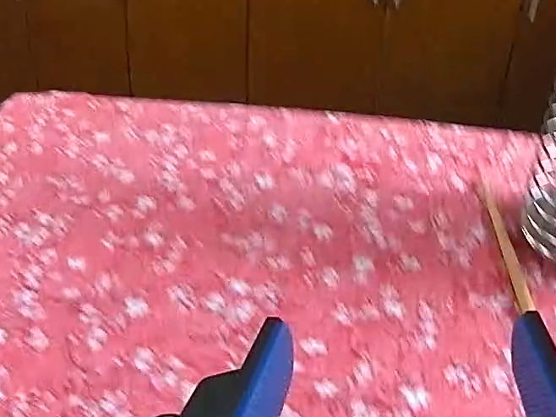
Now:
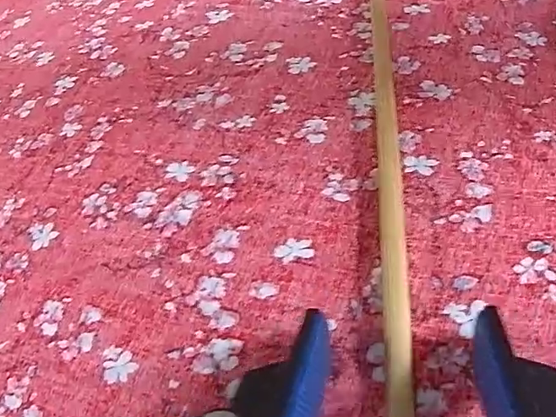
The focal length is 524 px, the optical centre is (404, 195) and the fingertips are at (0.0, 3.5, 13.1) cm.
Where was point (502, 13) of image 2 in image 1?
[462, 212]
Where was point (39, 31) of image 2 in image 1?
[118, 151]
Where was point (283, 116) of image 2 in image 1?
[310, 265]
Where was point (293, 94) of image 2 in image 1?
[315, 250]
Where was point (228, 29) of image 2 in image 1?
[271, 192]
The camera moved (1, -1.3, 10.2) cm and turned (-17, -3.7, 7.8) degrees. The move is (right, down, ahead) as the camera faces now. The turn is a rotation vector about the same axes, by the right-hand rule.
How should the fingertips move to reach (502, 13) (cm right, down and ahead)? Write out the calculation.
Match in image 1: (462, 212)
Lens distortion: too large to triangulate
Estimated depth ≈ 22.3 cm
Right of the camera ≈ 4.4 cm
Down from the camera ≈ -8.2 cm
From the fingertips = (right, down, depth) - fingertips = (4.4, -8.2, 22.3) - (0.0, 3.5, 13.1) = (4.4, -11.7, 9.2) cm
If I closed now, would that point be between the fingertips? no
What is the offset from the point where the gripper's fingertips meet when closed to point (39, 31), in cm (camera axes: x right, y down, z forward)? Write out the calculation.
Match in image 1: (118, 151)
Lens distortion: too large to triangulate
Estimated depth ≈ 23.2 cm
Right of the camera ≈ -20.6 cm
Down from the camera ≈ -9.3 cm
From the fingertips = (right, down, depth) - fingertips = (-20.6, -9.3, 23.2) - (0.0, 3.5, 13.1) = (-20.6, -12.8, 10.1) cm
If I closed now, would that point be between the fingertips? no
